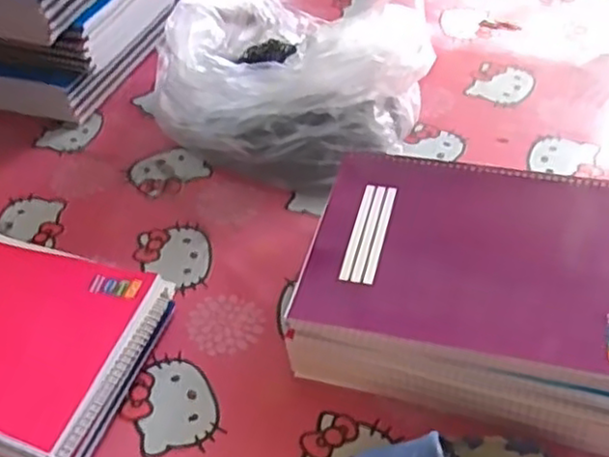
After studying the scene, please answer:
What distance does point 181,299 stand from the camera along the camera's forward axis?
633mm

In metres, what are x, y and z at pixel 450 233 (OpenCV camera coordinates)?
(0.119, 0.004, 0.581)

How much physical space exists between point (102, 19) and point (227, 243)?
0.33m

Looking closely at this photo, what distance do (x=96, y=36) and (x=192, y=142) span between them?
180 mm

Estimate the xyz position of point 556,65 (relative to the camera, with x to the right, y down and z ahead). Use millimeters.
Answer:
(310, -201, 870)

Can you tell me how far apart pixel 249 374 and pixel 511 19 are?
0.64 m

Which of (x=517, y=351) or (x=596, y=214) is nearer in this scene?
(x=517, y=351)

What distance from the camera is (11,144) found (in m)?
0.82

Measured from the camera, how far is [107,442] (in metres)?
0.53

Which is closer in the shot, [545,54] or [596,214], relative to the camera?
[596,214]

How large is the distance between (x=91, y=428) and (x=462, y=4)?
29.96 inches

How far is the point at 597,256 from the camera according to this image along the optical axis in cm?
54.8

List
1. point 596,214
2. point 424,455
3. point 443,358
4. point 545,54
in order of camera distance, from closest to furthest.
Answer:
point 424,455 < point 443,358 < point 596,214 < point 545,54

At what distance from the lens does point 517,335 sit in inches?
20.12

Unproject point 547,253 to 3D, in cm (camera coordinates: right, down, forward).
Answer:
(19.2, 2.0, 56.0)

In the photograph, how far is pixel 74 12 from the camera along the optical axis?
0.76 m

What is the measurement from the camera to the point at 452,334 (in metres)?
0.52

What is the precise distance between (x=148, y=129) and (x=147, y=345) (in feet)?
1.11

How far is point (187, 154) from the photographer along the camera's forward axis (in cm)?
78.6

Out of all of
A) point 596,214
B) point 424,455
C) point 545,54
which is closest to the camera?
point 424,455

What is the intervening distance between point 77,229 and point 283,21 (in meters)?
0.34

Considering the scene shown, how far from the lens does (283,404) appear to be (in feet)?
1.82
